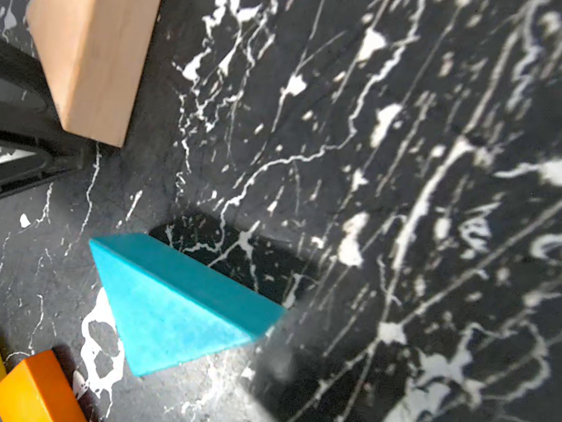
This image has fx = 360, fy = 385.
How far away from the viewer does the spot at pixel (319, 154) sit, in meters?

The camera is 0.112 meters from the spot at pixel (319, 154).

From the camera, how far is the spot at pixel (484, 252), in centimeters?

Estimated at 10.1 centimeters.

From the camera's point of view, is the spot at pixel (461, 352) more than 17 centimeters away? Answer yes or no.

No.

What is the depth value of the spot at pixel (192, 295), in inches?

Looks like 3.5 inches.

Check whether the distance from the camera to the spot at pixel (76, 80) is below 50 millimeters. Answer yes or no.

No.

